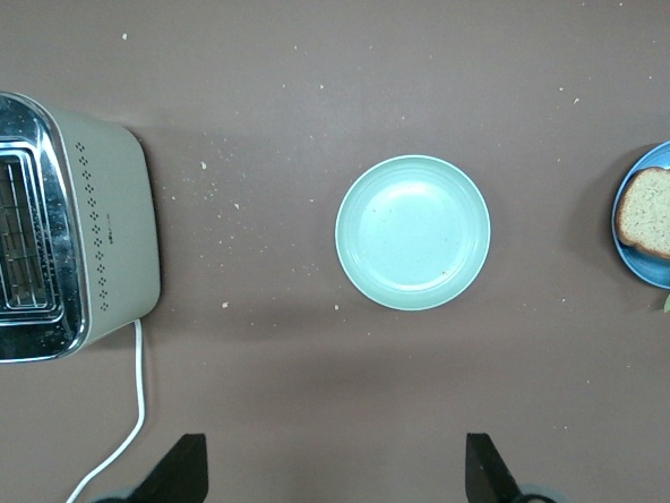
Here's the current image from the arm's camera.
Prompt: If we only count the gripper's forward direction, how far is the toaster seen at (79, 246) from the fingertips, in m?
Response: 0.250 meters

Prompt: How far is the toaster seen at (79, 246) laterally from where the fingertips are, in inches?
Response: Left 10.2 inches

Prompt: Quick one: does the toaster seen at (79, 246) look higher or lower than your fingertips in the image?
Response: Higher

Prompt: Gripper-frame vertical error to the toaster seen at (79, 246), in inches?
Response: Up 2.7 inches

